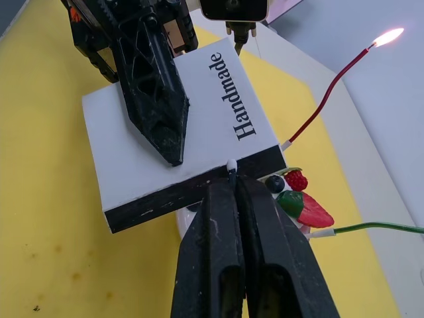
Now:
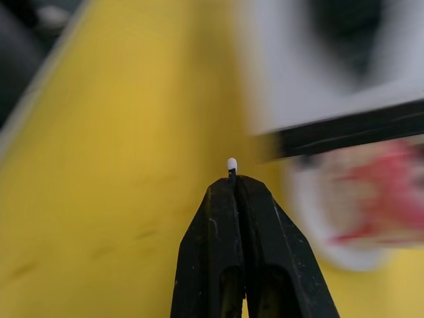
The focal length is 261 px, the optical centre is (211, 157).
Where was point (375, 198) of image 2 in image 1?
hidden
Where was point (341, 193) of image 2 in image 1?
hidden
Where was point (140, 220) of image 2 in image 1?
[17, 300]
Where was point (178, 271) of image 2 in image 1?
on the gripper
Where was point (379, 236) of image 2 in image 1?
hidden
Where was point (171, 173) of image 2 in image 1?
[51, 246]
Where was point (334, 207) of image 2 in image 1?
hidden
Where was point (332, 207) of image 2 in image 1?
hidden
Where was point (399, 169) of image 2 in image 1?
hidden
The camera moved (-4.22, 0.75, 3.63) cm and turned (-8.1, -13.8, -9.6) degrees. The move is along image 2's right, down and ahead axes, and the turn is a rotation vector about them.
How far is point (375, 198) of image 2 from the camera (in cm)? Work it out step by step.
Same point in image 1: hidden, so can't triangulate
Depth ≈ 15.8 cm
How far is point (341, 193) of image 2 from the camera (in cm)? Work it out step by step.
Same point in image 1: hidden, so can't triangulate
Depth ≈ 17.6 cm
